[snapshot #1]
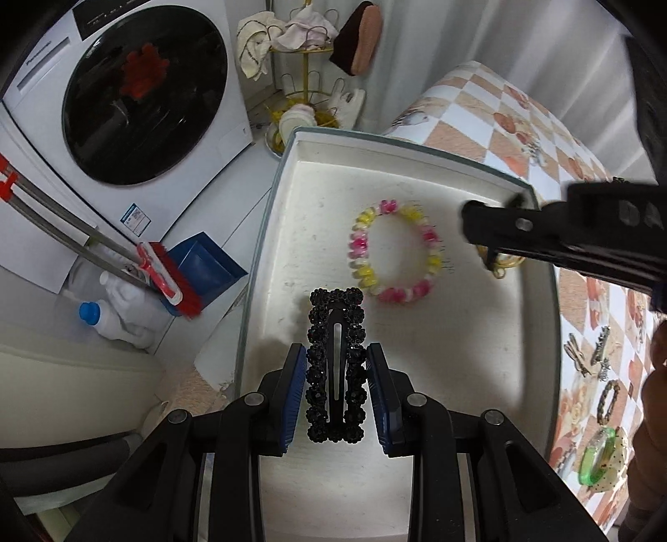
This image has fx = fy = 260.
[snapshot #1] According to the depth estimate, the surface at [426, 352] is 15.2 cm from the camera.
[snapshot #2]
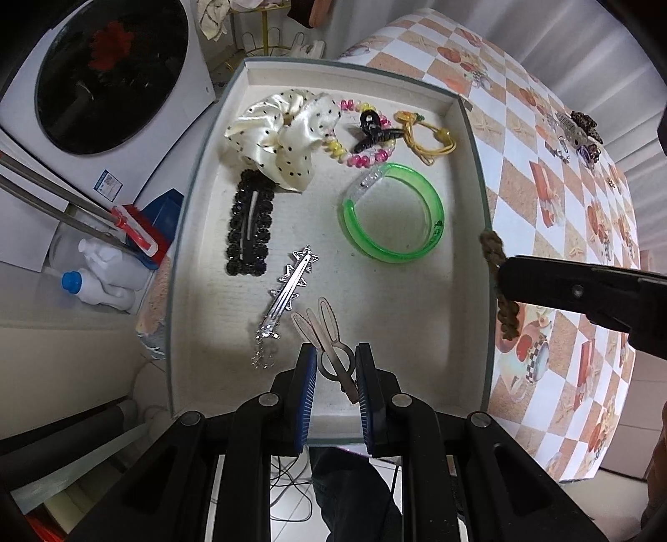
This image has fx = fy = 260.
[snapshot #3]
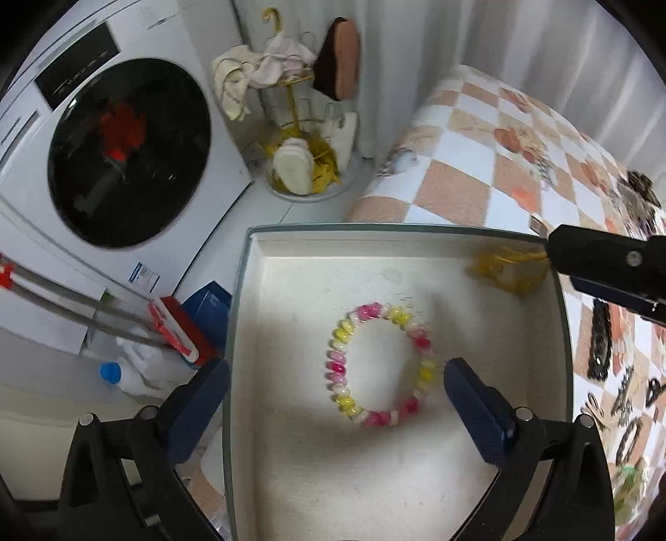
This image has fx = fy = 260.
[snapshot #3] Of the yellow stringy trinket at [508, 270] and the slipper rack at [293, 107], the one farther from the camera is the slipper rack.
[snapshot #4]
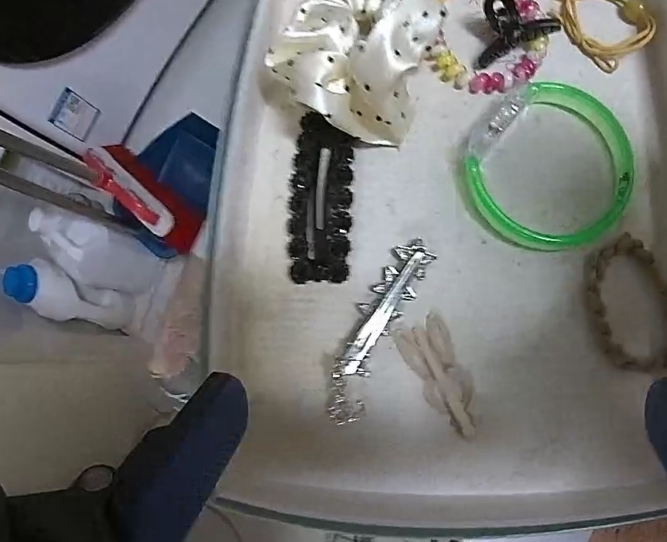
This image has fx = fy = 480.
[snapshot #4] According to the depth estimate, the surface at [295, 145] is 21.9 cm from the camera.
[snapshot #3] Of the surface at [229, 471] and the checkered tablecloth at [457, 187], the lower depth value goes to the surface at [229, 471].
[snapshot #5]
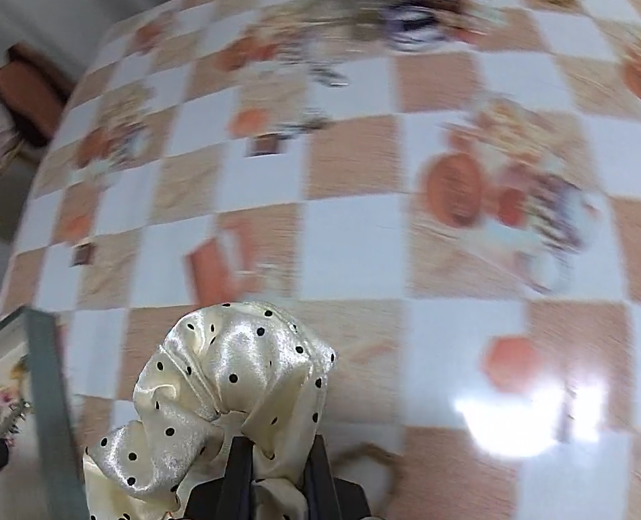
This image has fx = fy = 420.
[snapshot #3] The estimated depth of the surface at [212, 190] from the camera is 73.8 cm.
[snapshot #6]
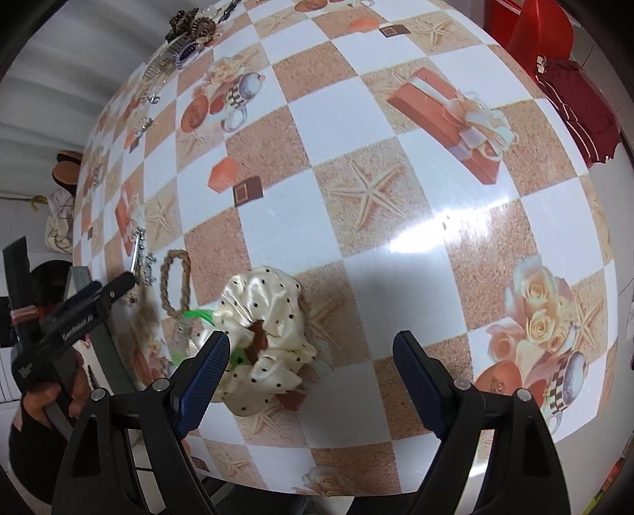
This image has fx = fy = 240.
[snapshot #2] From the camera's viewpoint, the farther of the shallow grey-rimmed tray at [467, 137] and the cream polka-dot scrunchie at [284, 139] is the shallow grey-rimmed tray.
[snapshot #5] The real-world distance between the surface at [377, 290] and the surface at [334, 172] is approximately 8.5 cm.
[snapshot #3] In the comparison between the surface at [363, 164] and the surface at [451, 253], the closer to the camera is the surface at [451, 253].
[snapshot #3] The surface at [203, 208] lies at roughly 73.5 cm from the camera.
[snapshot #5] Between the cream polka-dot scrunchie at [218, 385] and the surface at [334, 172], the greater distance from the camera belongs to the surface at [334, 172].
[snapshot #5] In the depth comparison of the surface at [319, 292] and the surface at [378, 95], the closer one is the surface at [319, 292].
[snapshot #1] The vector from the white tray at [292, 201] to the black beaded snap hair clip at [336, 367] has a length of 12.1 cm.
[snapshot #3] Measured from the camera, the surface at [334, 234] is 15.3 cm away.
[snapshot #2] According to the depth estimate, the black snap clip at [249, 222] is 15.9 cm from the camera.
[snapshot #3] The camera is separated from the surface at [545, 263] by 13.5 cm.
